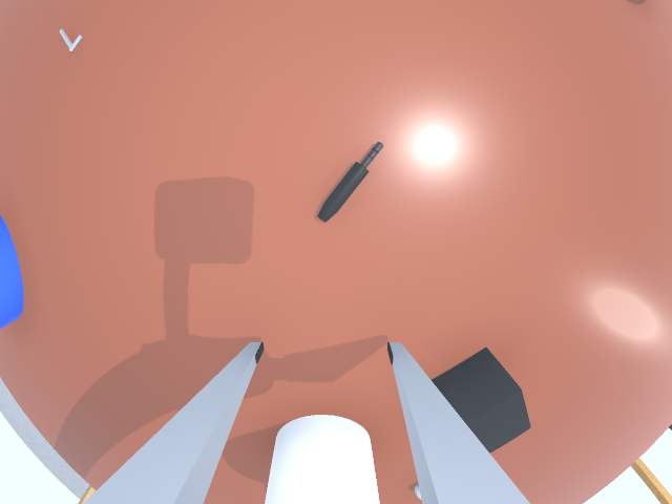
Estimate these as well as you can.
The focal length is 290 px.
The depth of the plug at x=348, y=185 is 127 mm.
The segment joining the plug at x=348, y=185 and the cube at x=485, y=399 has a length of 129 mm.
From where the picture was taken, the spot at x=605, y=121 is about 125 mm away.
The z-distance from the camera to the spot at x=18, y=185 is 125 mm.
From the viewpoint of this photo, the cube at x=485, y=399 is 127 mm away.
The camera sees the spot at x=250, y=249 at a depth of 142 mm.
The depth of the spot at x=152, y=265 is 142 mm.
